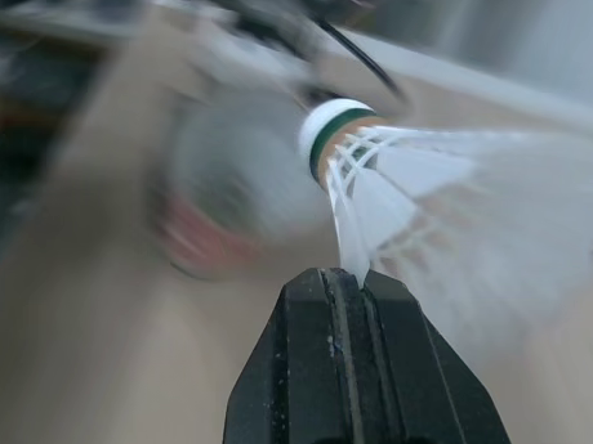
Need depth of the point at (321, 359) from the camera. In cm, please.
approx. 6.5 cm
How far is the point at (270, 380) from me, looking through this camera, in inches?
approx. 2.5 in
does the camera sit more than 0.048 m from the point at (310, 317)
yep
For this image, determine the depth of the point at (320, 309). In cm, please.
approx. 7.4 cm
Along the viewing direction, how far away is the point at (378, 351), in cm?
approx. 6.6 cm
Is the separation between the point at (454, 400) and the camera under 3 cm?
nope
